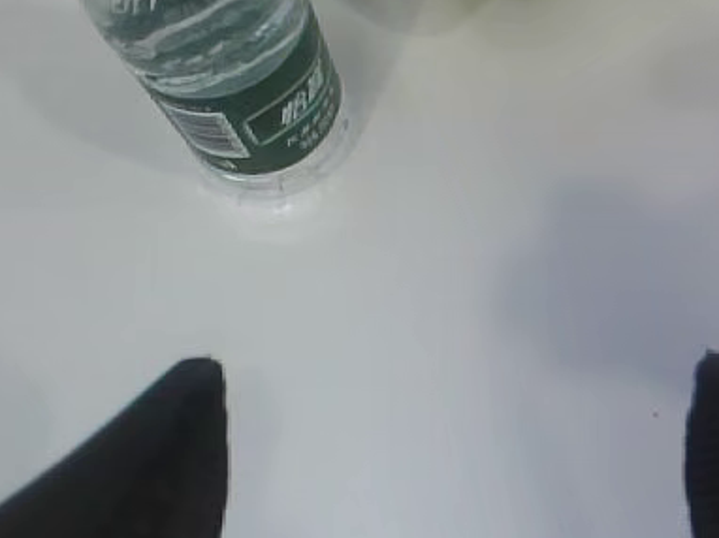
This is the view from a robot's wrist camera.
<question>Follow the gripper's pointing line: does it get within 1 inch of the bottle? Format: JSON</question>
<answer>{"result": false}</answer>
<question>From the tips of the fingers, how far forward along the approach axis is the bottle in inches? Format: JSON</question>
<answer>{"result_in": 5.6}</answer>
